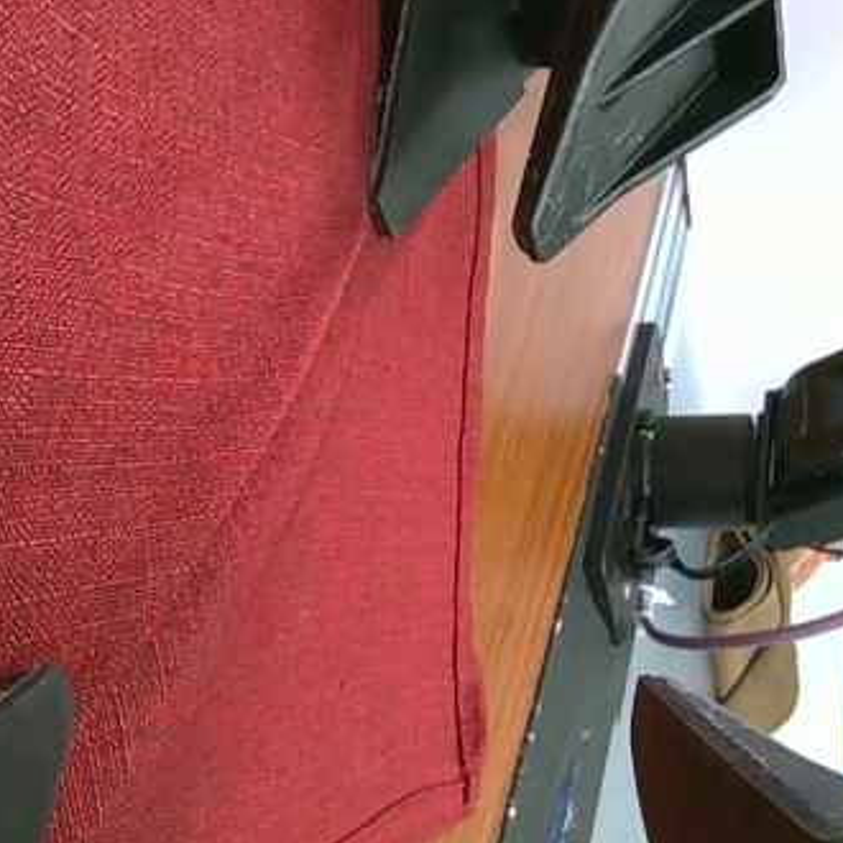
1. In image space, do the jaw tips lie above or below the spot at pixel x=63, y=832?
Above.
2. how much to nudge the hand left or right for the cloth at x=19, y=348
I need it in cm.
4.8 centimeters to the left.
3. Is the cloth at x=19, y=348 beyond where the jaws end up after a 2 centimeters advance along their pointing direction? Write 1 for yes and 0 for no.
1
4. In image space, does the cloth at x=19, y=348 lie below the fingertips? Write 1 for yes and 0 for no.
0.
